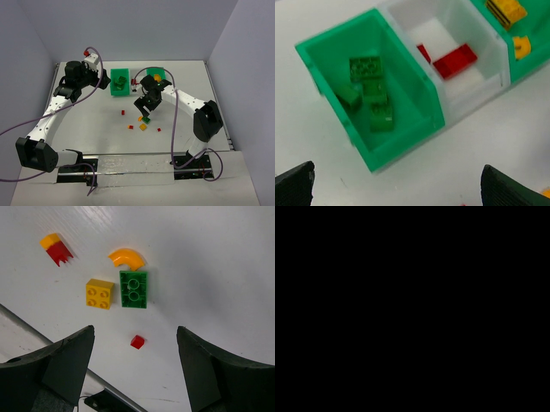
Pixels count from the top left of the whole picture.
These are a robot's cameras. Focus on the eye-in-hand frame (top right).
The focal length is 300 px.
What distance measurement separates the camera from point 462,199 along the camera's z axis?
0.399 meters

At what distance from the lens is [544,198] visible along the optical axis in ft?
0.317

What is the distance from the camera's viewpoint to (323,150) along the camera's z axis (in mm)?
407

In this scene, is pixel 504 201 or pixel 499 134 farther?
pixel 499 134

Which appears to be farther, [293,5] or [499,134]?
[293,5]

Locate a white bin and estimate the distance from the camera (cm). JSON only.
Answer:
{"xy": [410, 5], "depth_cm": 44.3}

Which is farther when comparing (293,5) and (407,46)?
(293,5)

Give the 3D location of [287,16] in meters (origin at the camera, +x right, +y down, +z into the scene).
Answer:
(-0.200, -0.138, 0.487)

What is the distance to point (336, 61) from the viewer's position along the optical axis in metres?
0.443

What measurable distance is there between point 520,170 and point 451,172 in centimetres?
10.1

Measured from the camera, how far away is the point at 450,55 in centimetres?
46.1

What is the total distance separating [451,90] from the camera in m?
0.463

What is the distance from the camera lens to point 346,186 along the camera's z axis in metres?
0.391

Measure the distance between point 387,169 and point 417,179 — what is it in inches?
1.74

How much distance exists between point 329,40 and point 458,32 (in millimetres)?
201

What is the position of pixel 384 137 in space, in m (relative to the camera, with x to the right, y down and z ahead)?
(-0.040, 0.049, 0.421)

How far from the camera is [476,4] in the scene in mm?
433

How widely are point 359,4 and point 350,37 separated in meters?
0.119
